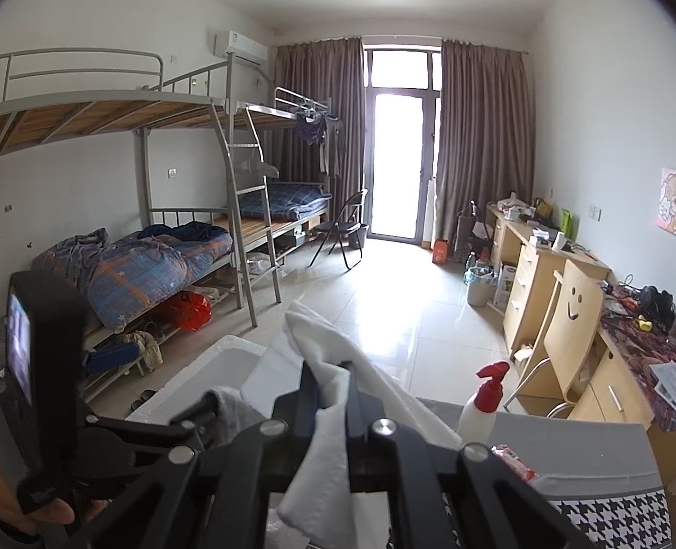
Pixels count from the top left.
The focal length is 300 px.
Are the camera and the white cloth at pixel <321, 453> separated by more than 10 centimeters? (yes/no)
no
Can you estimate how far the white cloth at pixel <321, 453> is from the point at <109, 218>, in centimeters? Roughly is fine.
around 250 centimeters
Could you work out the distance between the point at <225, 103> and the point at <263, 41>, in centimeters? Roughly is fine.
around 247 centimeters
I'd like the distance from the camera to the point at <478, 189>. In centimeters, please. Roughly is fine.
around 313 centimeters
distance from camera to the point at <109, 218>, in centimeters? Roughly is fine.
around 178 centimeters
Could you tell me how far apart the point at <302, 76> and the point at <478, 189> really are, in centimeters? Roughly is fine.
around 260 centimeters
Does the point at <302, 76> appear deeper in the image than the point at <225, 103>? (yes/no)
yes
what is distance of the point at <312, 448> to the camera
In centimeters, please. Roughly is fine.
around 7 centimeters
